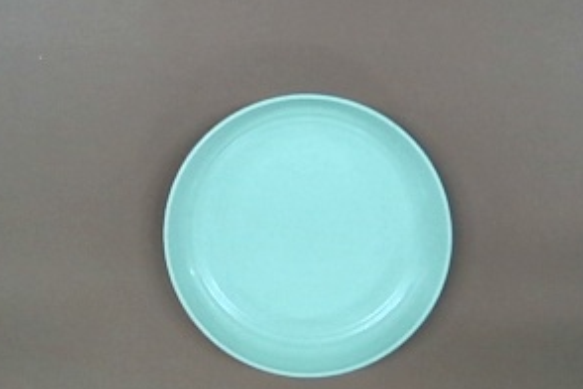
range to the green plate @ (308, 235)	21.5 inches.
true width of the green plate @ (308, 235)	7.9 inches.
